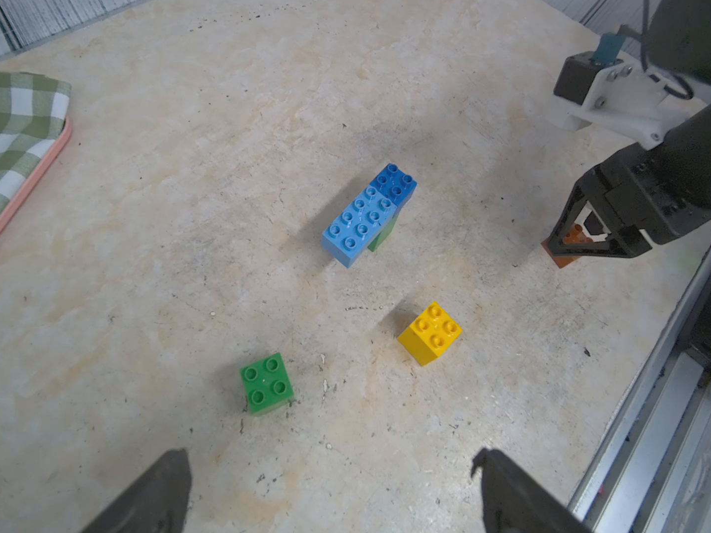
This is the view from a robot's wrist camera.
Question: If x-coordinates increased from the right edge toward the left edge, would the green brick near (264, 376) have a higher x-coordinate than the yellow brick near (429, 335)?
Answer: yes

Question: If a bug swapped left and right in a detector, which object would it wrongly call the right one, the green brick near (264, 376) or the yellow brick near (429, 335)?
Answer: the green brick

